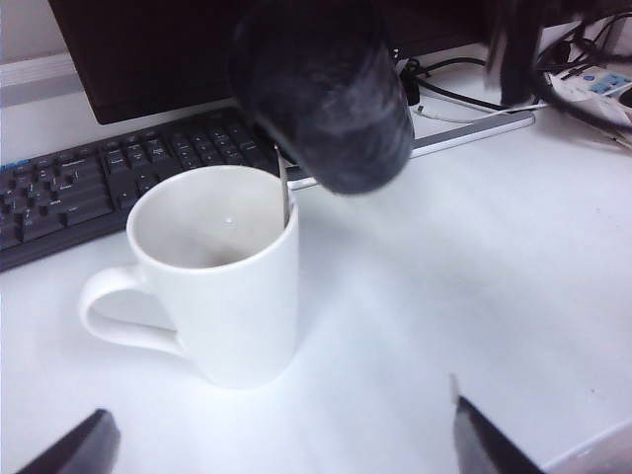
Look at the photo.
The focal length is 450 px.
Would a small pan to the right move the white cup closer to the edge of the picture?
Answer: yes
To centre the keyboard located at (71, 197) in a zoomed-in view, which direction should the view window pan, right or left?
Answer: left
